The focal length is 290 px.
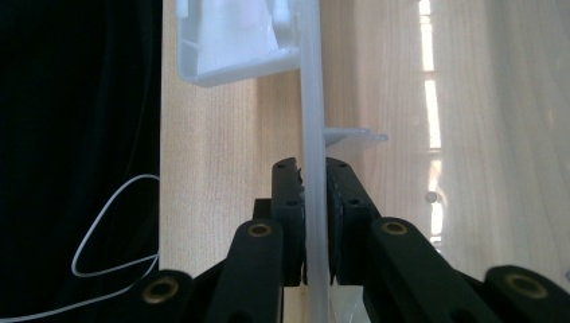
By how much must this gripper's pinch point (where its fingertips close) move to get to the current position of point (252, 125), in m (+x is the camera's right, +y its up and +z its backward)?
(-0.028, 0.027, -0.059)

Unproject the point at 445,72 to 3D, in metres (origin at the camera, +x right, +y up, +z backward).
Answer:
(0.095, 0.053, -0.171)

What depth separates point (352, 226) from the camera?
70mm

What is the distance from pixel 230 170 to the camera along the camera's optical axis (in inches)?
6.71

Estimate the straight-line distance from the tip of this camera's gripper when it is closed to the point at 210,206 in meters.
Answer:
0.08

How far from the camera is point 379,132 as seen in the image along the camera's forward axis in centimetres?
17.0

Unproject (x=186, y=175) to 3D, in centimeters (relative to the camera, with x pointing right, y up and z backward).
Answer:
(-5.7, -0.8, -17.1)

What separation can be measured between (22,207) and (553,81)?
304 mm

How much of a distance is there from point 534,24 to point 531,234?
122mm

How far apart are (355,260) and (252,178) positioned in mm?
106

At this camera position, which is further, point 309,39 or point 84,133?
point 84,133

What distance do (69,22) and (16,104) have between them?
60mm

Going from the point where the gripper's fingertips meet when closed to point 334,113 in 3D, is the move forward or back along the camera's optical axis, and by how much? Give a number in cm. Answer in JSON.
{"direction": "forward", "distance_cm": 5.9}

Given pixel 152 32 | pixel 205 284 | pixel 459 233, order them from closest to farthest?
pixel 205 284 < pixel 459 233 < pixel 152 32

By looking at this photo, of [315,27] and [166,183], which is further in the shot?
[166,183]

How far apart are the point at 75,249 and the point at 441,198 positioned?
219 millimetres

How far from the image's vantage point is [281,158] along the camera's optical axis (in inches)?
6.70

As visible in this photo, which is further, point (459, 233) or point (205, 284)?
point (459, 233)

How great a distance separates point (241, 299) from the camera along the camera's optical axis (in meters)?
0.05

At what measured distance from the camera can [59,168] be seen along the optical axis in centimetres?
16.6

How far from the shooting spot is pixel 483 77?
0.558 feet

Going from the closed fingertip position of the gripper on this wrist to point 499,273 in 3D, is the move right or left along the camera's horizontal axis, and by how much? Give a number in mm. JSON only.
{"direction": "right", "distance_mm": 30}

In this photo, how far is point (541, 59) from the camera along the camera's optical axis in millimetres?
170

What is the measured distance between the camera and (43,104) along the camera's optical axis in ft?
0.53

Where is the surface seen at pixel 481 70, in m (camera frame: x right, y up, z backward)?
(0.116, 0.053, -0.170)

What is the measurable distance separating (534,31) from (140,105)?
0.25 metres

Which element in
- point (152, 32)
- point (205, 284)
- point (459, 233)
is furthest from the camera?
point (152, 32)
